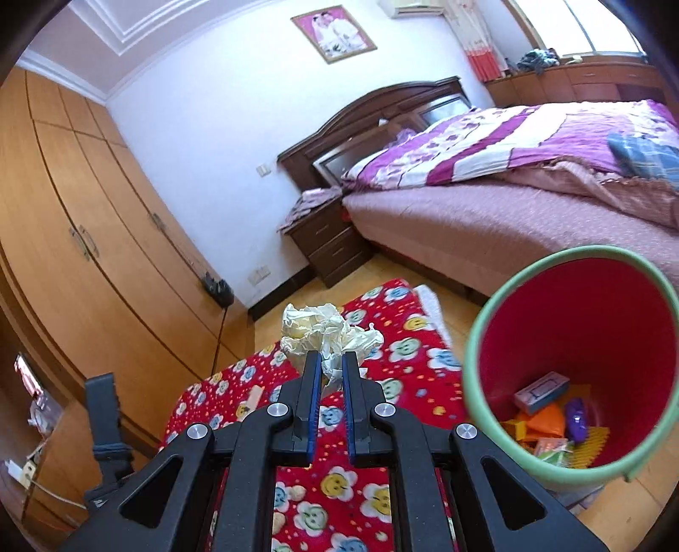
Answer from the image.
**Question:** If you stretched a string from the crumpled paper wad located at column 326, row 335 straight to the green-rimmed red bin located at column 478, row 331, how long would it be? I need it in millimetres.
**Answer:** About 168 millimetres, straight-line.

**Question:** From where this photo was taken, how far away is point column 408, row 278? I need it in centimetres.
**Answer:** Maybe 142.2 centimetres.

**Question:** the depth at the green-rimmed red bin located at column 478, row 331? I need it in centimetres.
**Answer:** That's 22.3 centimetres.

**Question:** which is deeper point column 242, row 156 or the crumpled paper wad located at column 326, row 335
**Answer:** It's point column 242, row 156.

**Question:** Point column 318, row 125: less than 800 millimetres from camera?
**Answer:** Nope.

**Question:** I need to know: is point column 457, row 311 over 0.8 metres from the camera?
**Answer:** Yep.

